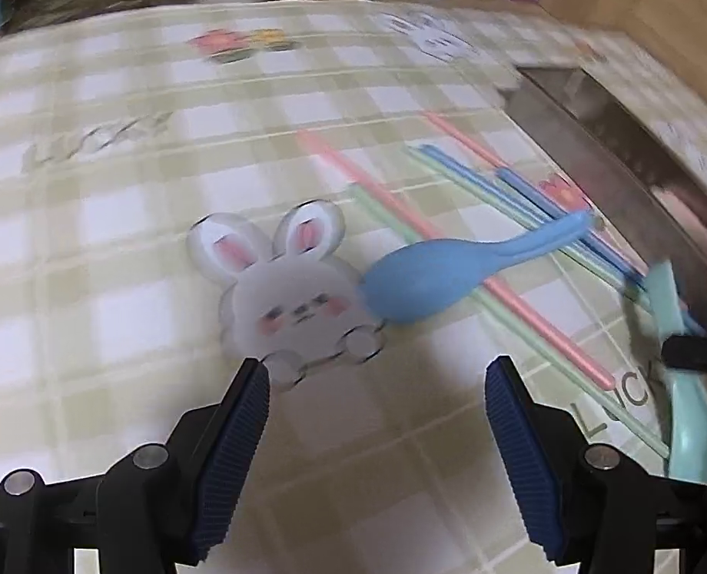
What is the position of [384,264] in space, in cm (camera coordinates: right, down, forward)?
(1.5, -1.0, 22.3)

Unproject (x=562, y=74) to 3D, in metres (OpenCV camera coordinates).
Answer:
(0.177, -0.178, 0.345)

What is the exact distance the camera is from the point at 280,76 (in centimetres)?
30.6

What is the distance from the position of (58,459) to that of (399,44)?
39.1 centimetres

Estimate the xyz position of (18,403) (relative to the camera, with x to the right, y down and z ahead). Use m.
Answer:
(-0.135, 0.050, 0.152)

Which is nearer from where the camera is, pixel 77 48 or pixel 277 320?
pixel 277 320

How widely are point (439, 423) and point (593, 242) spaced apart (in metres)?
0.17

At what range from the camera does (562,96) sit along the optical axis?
36.3 cm

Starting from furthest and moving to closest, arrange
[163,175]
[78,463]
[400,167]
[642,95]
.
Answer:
[642,95] > [400,167] > [163,175] > [78,463]

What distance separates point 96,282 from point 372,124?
19.5cm

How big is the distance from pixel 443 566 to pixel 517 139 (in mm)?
289

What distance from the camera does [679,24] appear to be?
53.0cm

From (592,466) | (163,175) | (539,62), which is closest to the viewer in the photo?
(592,466)

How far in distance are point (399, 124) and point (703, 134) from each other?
450mm

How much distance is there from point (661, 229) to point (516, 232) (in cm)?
10.2

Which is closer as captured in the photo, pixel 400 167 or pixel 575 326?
pixel 575 326

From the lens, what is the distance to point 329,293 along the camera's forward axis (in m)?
0.21

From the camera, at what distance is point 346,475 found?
17.0 centimetres

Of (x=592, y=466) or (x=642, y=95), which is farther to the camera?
(x=642, y=95)

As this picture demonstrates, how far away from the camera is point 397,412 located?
18.9cm

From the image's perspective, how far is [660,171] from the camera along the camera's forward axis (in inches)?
12.45

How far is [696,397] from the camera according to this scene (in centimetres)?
18.8

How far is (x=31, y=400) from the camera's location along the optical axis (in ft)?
0.51
